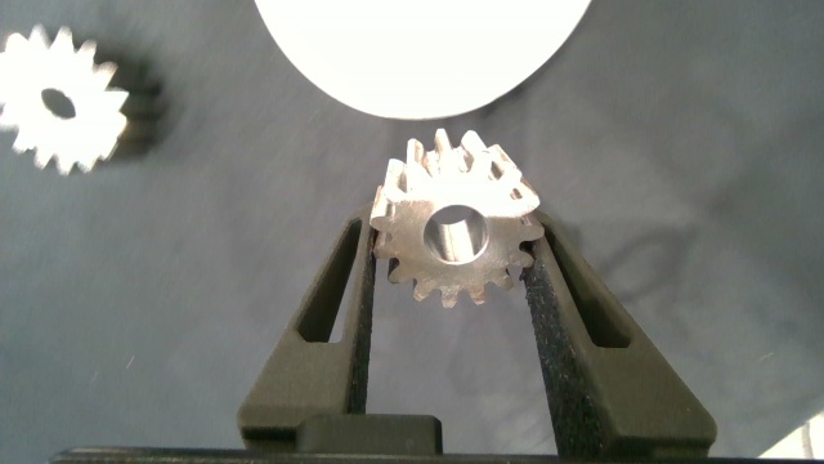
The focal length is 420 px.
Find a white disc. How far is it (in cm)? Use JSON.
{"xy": [413, 58], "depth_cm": 17.2}
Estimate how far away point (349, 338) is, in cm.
7.6
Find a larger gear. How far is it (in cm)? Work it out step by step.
Location: (46, 70)
Edges: (64, 29), (64, 173)
Apparent size = 173 - 29 = 144 px
Actual size ≈ 5.4 cm
Depth = focal length · actual size / apparent size = 420 · 5.4 / 144 = 15.8 cm
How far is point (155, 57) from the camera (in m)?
0.181
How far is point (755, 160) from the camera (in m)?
0.185
